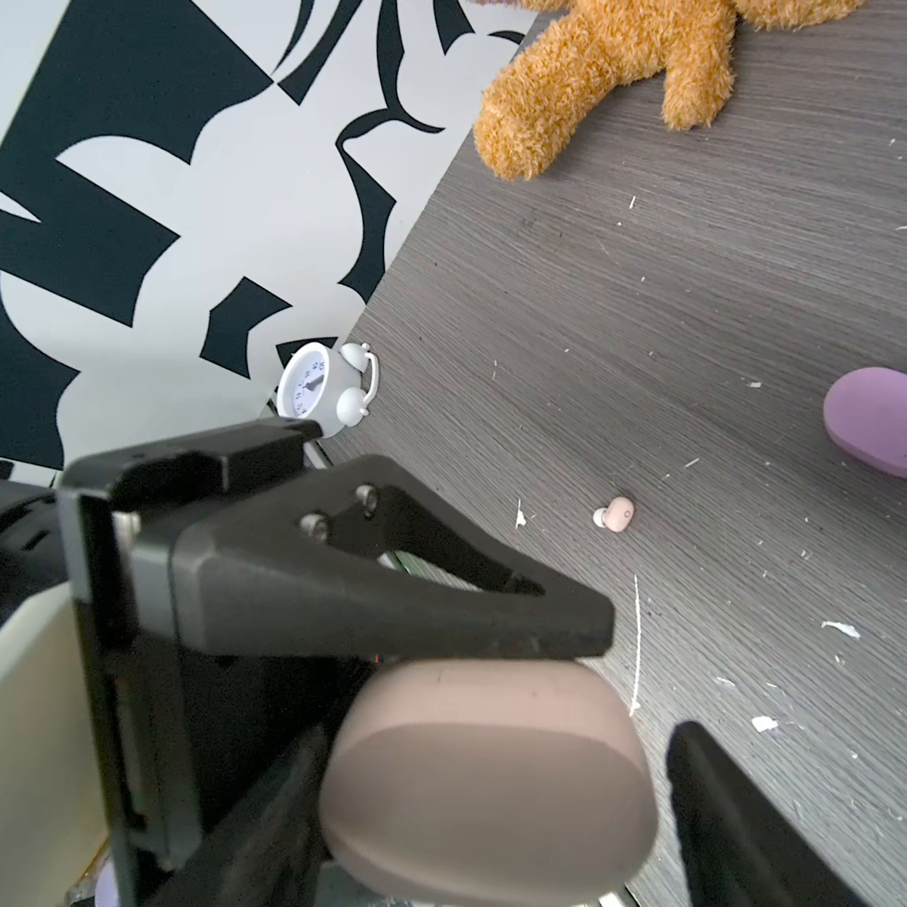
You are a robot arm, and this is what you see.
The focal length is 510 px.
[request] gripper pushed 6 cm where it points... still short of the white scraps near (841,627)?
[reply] yes
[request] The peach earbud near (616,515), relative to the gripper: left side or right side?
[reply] right
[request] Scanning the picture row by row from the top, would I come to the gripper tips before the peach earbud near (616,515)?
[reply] no
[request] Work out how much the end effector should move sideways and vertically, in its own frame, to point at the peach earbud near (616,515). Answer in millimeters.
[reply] right: 75 mm, down: 90 mm
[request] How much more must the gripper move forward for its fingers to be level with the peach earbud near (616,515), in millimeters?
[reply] around 214 mm
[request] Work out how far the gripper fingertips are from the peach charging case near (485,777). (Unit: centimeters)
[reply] around 1.3 cm
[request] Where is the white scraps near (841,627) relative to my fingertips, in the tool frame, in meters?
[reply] right: 0.173 m, down: 0.099 m, forward: 0.129 m
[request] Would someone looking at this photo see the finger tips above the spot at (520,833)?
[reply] yes
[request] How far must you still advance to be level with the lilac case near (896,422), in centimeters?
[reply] around 16.1 cm
